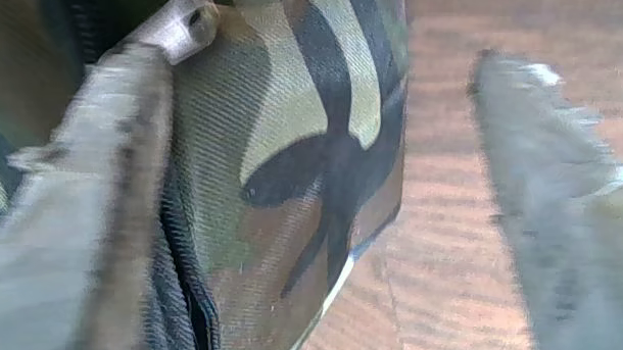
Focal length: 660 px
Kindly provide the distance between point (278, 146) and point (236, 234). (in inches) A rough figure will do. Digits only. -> 1
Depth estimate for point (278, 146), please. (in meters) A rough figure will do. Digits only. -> 0.19
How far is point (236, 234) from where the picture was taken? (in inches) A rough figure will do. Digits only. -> 7
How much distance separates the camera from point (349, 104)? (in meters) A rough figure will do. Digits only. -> 0.23
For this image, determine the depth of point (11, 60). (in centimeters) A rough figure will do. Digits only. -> 14
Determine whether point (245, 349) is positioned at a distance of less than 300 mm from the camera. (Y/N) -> Y.
